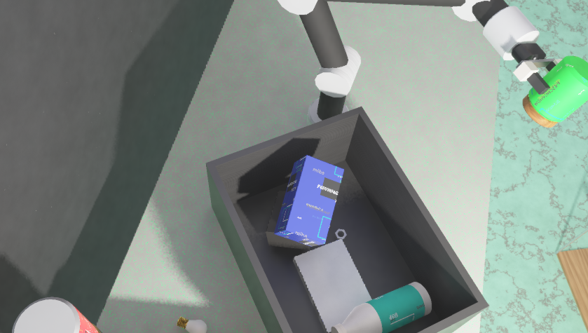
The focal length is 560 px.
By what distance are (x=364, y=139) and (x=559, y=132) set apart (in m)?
1.566

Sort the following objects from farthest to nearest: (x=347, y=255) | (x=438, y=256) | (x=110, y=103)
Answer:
(x=110, y=103)
(x=347, y=255)
(x=438, y=256)

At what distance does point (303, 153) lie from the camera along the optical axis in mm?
1033

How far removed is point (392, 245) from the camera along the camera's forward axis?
1.058 m

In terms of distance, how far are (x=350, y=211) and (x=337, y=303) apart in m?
0.193

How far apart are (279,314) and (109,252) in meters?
0.632

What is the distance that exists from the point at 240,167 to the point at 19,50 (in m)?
0.384

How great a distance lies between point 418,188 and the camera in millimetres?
1126

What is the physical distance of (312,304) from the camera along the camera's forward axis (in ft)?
3.250

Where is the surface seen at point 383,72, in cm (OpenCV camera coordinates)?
(20.5, -21.5, 126.8)

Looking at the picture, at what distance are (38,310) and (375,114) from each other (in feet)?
2.598

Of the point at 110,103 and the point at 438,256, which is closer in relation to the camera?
the point at 438,256

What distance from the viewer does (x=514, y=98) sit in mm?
2329

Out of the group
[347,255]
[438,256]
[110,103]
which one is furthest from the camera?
[110,103]

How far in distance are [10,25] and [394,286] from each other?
2.447ft

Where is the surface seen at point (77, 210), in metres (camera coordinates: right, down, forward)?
(-0.414, 0.084, 1.061)

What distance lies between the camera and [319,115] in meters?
1.142

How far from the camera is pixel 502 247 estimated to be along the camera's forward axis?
1990mm

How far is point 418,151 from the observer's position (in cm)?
117.0

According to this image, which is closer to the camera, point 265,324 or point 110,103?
point 265,324

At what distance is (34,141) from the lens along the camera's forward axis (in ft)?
2.782

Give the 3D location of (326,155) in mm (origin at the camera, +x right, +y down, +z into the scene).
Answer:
(63, -22, 1083)

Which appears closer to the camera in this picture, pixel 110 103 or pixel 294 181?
pixel 294 181
